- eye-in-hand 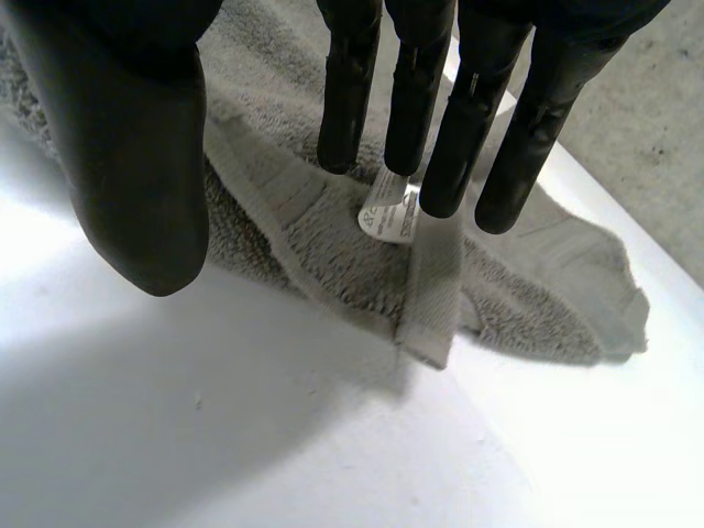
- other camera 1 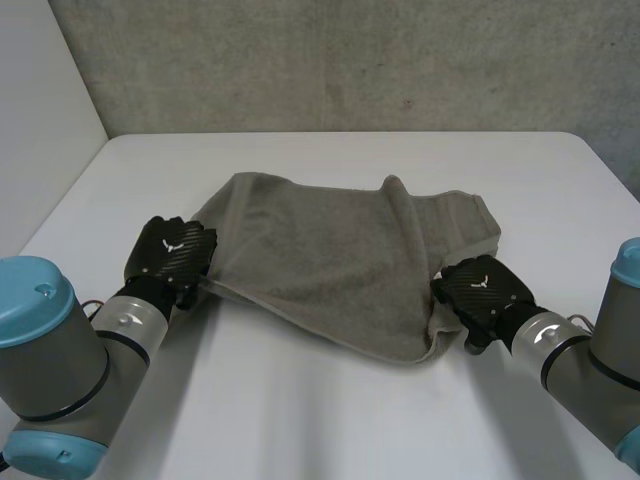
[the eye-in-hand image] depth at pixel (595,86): 59 cm
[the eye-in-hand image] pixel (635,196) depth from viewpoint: 59 cm
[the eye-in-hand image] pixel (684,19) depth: 52 cm
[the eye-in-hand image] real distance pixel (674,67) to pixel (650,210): 18 cm
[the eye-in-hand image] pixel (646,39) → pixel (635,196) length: 20 cm
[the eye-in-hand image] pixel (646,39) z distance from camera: 55 cm
